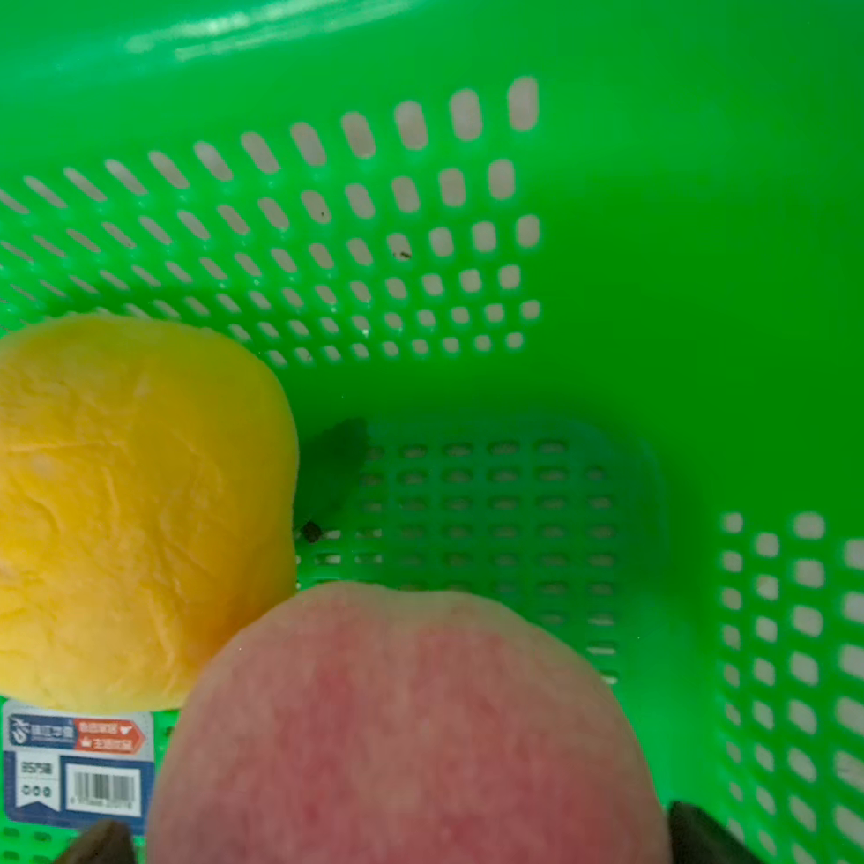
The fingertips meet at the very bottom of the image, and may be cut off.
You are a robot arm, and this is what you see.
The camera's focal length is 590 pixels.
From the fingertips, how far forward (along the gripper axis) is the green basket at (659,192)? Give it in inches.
The green basket at (659,192): 1.0 inches.

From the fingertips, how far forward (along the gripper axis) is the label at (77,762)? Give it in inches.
The label at (77,762): 2.5 inches.

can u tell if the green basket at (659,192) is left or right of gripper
Right.

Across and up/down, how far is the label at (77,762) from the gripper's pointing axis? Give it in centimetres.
You'd move 9.7 centimetres to the left and 5.3 centimetres down.

